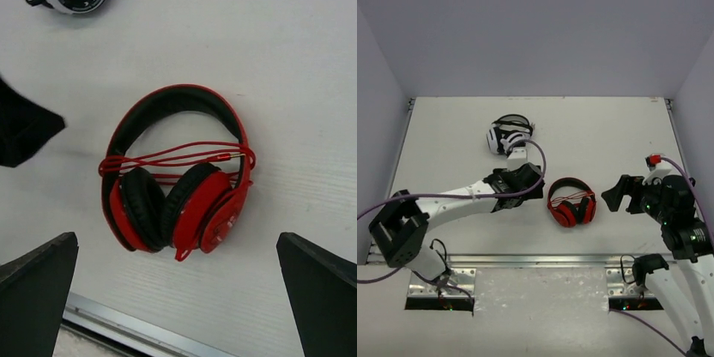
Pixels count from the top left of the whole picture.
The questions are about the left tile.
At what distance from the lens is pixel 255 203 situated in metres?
0.352

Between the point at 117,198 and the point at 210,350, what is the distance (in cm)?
18.2

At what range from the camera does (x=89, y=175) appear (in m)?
0.439

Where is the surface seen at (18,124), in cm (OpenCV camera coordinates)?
(-14.3, -4.8, 30.1)

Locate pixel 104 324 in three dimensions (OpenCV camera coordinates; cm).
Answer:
(-8.7, 17.0, 39.1)

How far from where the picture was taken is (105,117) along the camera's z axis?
44.7 cm

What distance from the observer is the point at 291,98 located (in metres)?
0.358

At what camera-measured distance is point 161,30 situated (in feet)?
1.446

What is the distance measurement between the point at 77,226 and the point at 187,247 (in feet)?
0.612

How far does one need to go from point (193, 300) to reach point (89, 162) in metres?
0.219

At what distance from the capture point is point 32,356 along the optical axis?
0.336 ft

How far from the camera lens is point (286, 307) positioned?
12.65 inches

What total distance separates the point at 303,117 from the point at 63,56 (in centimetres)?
35.4

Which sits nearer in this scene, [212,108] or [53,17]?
[212,108]

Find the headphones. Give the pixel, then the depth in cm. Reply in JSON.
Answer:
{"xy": [203, 218], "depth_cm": 29.6}

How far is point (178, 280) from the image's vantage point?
36.7cm

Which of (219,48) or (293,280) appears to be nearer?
(293,280)

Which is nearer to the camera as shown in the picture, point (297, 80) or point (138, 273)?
point (297, 80)
